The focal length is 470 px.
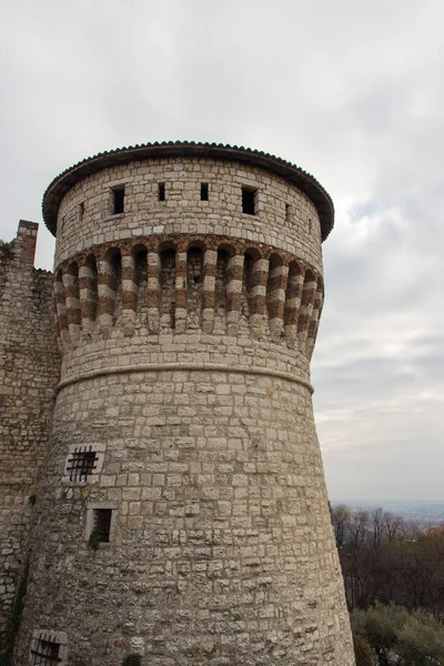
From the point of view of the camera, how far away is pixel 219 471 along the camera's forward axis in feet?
25.1

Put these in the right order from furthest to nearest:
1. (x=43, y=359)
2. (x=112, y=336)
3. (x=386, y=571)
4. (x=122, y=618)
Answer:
(x=386, y=571) → (x=43, y=359) → (x=112, y=336) → (x=122, y=618)

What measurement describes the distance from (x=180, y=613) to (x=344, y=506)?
65.9 meters

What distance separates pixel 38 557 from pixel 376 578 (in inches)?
1292

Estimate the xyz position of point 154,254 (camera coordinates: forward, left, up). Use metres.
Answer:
(8.45, 1.20, 1.40)

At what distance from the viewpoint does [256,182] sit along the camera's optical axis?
941cm

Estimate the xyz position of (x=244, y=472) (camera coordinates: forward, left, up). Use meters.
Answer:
(7.77, -0.37, -2.29)

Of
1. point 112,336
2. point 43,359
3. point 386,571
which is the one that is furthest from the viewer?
point 386,571

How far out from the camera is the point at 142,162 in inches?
363

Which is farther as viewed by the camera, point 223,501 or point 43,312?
point 43,312

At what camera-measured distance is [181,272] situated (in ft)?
27.6

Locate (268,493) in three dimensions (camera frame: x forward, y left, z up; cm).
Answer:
(783, -76, -266)

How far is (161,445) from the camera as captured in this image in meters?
7.71

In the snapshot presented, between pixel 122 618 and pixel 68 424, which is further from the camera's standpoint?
pixel 68 424

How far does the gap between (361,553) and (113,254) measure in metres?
41.0

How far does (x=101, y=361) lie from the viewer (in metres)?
8.61

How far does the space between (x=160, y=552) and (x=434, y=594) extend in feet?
107

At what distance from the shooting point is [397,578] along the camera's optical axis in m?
34.6

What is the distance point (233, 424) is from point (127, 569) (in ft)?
8.97

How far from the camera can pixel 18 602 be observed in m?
8.71

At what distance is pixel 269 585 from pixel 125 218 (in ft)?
22.1

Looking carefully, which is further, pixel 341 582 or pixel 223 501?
pixel 341 582

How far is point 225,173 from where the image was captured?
916 centimetres
